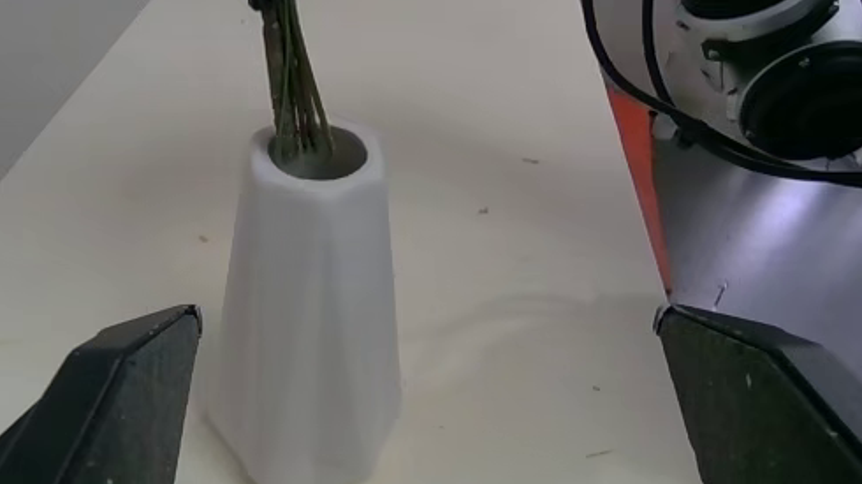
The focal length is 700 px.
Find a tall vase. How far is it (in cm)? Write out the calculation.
Location: (303, 405)
Endpoints: (224, 308), (394, 308)
Size in pixels = 394 - 224 = 170 px
Physical size ≈ 5.9 cm
Depth = focal length · physical size / size in pixels = 700 · 5.9 / 170 = 24.3 cm
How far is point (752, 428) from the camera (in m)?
0.080
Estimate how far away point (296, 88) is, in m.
0.185
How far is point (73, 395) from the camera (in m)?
0.071
